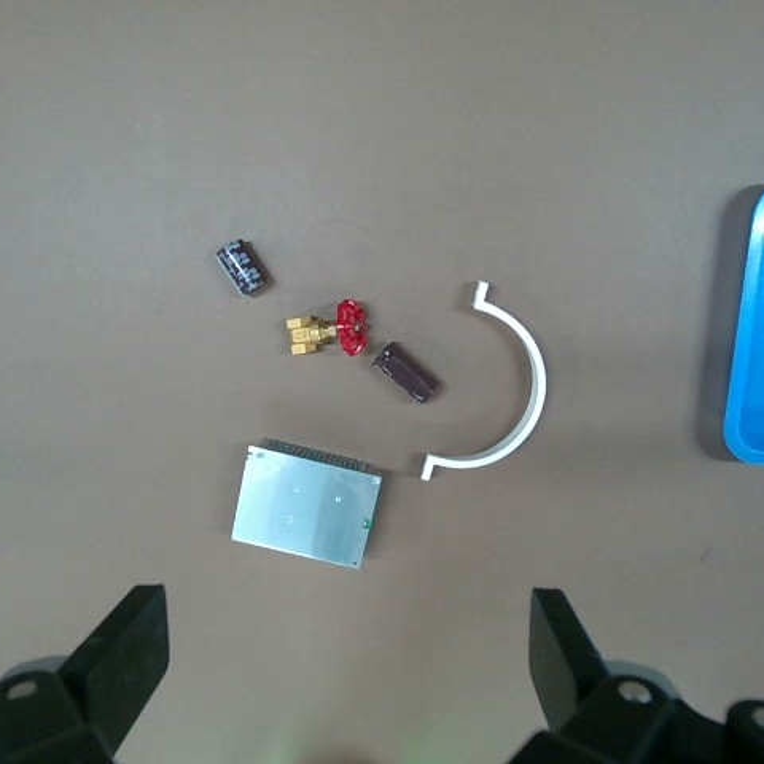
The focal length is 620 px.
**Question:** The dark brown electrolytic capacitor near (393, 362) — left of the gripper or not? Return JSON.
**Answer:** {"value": false}

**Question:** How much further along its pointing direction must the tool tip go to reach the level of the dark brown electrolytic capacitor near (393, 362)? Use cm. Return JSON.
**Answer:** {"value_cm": 42.9}

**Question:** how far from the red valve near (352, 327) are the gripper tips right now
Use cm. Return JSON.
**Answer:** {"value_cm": 41.5}

